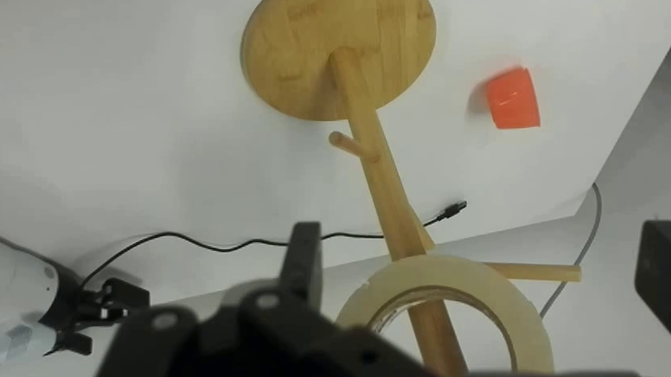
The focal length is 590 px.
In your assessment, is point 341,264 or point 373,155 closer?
point 373,155

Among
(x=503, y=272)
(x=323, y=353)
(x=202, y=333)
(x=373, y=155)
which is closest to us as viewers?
(x=323, y=353)

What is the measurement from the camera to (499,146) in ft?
2.193

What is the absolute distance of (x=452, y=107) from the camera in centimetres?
59.3

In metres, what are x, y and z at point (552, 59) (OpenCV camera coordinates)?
(0.215, -0.128, 0.567)

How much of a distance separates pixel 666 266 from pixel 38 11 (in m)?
0.418

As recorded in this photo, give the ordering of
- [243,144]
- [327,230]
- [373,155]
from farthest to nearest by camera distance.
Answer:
[327,230] → [243,144] → [373,155]

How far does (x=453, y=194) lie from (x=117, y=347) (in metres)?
0.657

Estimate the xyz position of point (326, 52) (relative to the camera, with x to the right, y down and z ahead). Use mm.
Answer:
(-7, -111, 475)

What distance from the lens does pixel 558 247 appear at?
875 millimetres

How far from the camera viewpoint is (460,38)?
0.516m

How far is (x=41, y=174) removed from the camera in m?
0.543

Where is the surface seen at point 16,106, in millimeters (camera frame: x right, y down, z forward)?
(-251, -66, 474)

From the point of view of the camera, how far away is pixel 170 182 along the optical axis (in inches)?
23.26

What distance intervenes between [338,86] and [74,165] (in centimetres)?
25.7

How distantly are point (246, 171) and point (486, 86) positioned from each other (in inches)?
10.13

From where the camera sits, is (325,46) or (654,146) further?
(654,146)

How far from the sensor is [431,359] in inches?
13.01

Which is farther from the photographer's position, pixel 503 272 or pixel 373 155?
pixel 373 155

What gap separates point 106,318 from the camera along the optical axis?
69.0cm

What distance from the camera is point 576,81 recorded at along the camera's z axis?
601 millimetres

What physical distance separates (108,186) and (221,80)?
0.562ft

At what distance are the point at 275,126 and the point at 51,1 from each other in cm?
21.5
